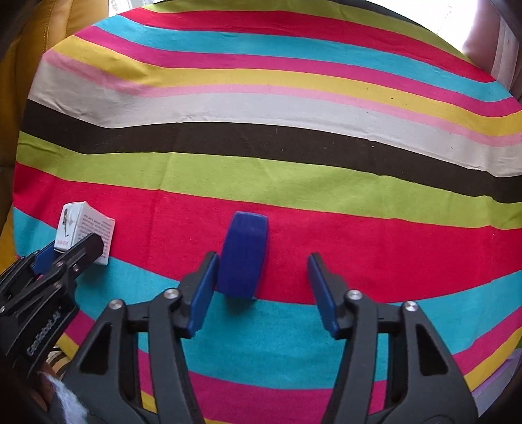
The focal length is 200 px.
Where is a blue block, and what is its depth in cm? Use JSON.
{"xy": [243, 250], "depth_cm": 10.5}
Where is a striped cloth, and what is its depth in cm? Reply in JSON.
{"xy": [330, 119], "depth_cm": 18.9}
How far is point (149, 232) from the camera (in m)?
0.14
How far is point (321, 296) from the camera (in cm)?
8.7
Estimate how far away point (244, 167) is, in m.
0.16
